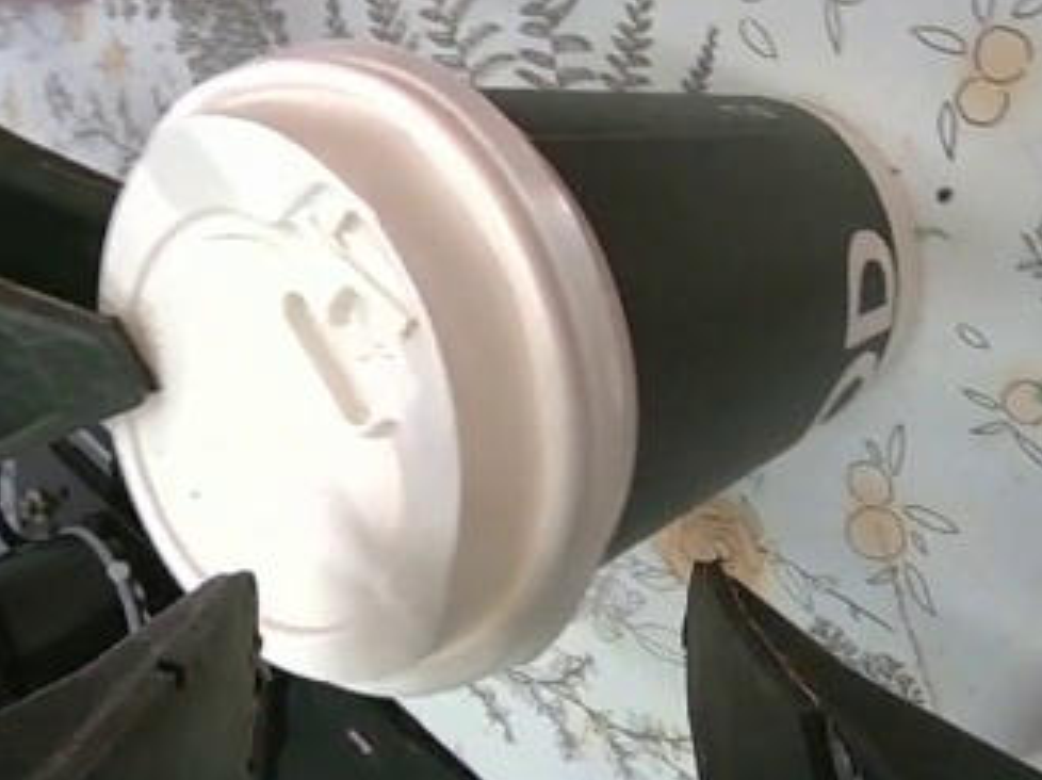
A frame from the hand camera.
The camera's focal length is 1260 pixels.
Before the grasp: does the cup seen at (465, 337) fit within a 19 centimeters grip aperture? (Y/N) Y
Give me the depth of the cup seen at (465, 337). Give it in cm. 13.8
